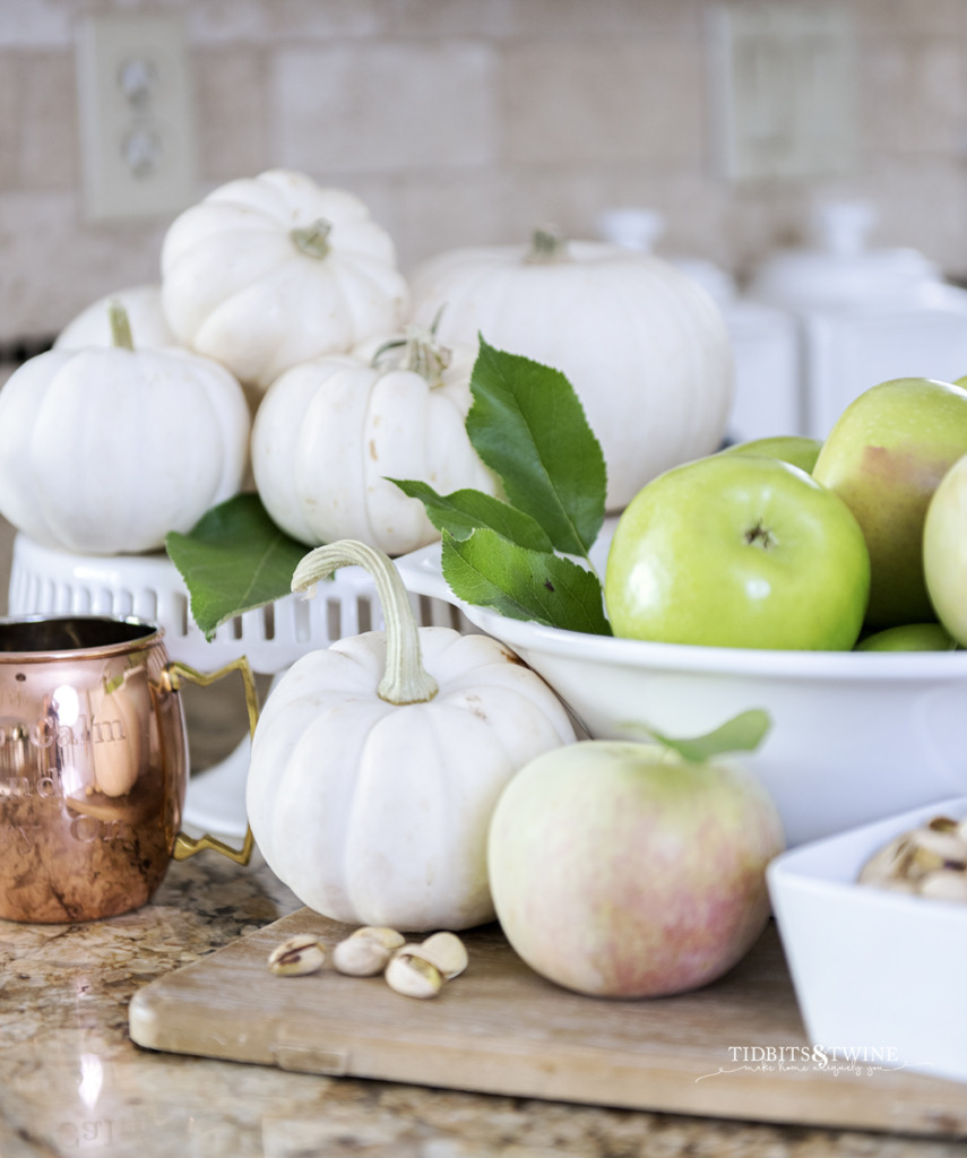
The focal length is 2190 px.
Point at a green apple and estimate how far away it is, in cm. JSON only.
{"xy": [631, 867], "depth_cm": 50.4}
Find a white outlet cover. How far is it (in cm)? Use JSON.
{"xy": [135, 113], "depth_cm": 129.0}
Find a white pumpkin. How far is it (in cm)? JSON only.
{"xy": [391, 761], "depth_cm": 54.8}
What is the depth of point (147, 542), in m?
0.728
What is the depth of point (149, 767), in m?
0.606
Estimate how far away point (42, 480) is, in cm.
71.5
